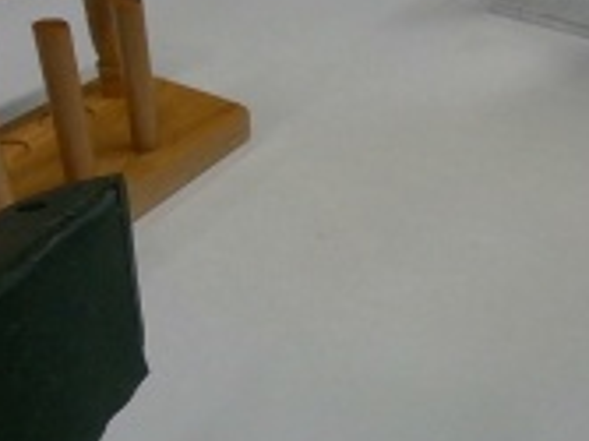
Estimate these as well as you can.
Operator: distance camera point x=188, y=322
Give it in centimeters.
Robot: 24.0 cm
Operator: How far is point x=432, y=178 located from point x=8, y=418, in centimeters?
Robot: 24.2 cm
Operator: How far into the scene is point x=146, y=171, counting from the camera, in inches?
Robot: 11.1 in
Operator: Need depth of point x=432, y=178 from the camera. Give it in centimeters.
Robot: 29.6 cm
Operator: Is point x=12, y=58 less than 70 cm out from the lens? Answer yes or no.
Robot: yes
